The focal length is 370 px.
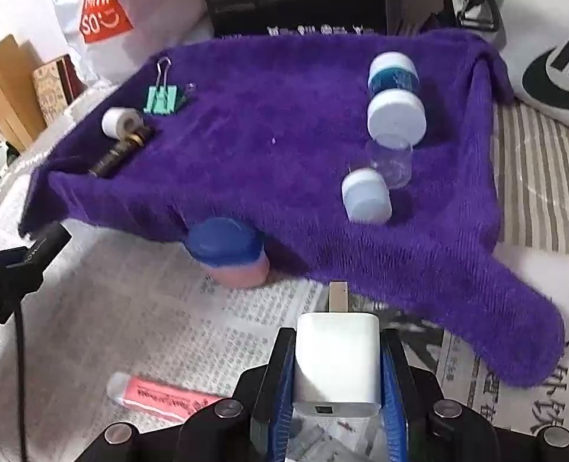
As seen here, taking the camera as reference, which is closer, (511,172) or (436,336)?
(436,336)

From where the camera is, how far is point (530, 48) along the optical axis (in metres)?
0.186

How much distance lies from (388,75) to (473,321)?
166mm

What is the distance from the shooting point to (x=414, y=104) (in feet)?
0.636

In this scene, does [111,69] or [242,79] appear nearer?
[242,79]

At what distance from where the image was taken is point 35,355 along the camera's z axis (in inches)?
7.37

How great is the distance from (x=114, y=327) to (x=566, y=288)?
0.238 meters

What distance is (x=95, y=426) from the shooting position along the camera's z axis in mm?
150

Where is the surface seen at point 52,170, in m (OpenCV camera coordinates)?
(-0.192, -0.050, 0.252)

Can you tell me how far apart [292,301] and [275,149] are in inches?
4.49

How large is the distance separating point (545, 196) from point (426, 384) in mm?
162

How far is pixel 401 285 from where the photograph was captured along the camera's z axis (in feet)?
0.473

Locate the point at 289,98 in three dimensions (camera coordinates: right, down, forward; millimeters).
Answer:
(2, -108, 285)

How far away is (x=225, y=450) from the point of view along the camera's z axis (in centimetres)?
6.9

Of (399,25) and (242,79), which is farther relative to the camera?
(399,25)

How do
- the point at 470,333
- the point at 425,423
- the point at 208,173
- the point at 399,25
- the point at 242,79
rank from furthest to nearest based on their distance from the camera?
the point at 399,25, the point at 242,79, the point at 208,173, the point at 470,333, the point at 425,423

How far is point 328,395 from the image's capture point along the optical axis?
0.099 metres

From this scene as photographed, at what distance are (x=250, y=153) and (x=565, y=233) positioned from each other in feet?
0.675

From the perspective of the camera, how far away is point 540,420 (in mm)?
105

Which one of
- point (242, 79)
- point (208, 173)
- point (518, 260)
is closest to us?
point (518, 260)

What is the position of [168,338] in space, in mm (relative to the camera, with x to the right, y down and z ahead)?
(-61, 54, 175)

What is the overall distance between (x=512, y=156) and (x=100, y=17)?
43.2cm

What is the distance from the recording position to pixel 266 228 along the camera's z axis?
6.35 inches
